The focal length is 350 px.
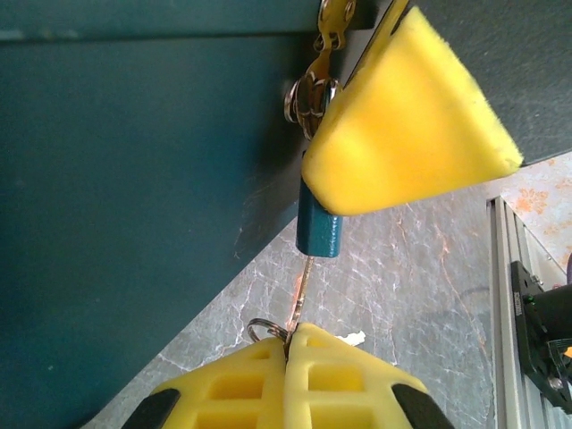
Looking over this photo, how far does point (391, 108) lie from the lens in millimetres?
64

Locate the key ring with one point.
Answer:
(262, 327)

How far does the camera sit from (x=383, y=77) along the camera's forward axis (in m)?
0.063

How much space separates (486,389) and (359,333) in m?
0.149

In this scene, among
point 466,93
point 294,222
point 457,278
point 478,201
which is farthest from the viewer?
point 478,201

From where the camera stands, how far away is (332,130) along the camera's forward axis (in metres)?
0.068

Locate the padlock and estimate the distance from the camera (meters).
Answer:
[319,234], 0.078 meters

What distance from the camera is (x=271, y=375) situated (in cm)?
6.8

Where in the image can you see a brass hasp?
(329,22)

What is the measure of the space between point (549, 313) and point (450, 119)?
438 millimetres

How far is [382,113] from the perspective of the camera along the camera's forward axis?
0.213 feet

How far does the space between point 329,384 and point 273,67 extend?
66 millimetres

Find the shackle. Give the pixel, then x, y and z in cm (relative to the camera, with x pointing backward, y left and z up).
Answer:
(304, 96), at (-8.3, -0.5, 2.8)

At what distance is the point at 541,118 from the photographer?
2.49 inches

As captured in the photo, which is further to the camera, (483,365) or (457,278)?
(457,278)

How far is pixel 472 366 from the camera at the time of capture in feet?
0.935

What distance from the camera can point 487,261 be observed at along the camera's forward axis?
17.17 inches

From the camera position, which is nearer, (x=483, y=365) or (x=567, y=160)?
(x=483, y=365)

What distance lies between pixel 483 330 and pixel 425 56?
1.141 ft

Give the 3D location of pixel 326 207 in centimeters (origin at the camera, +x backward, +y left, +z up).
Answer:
(-7.4, -0.9, 0.2)

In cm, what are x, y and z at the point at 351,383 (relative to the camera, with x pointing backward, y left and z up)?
(-7.1, -1.4, -3.4)
